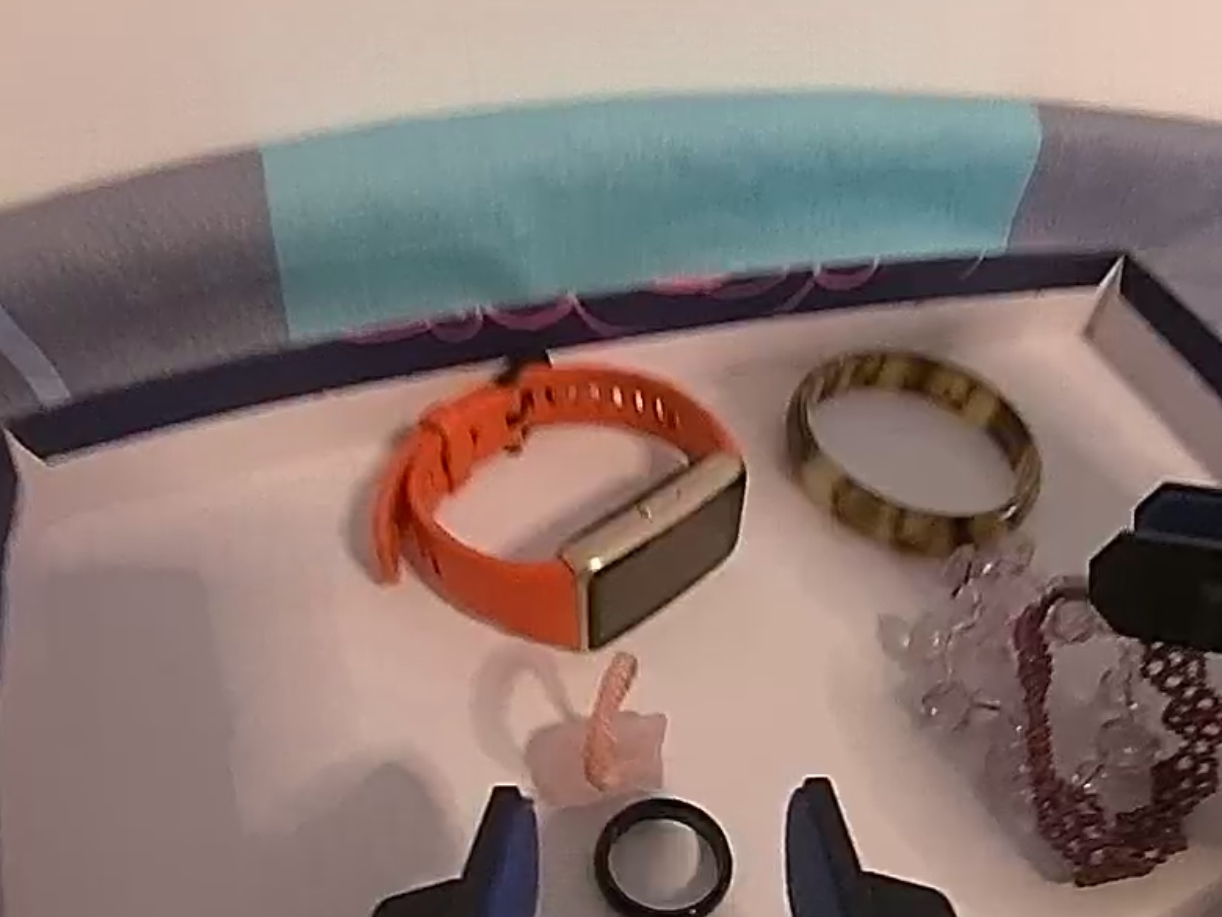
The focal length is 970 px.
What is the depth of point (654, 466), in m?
0.210
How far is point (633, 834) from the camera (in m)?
0.155
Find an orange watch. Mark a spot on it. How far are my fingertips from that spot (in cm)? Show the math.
Where the fingertips would meet: at (654, 818), depth ~ 13.1 cm
Orange watch: at (635, 558), depth ~ 16.7 cm
Forward = object depth - fingertip depth = 16.7 - 13.1 = 3.6 cm
Right of the fingertips ~ -0.3 cm
Down from the fingertips ~ -3.6 cm
Total distance = sqrt(forward**2 + right**2 + down**2) = sqrt(3.6**2 + (-0.3)**2 + (-3.6)**2) = 5.1 cm
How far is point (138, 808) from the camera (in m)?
0.146
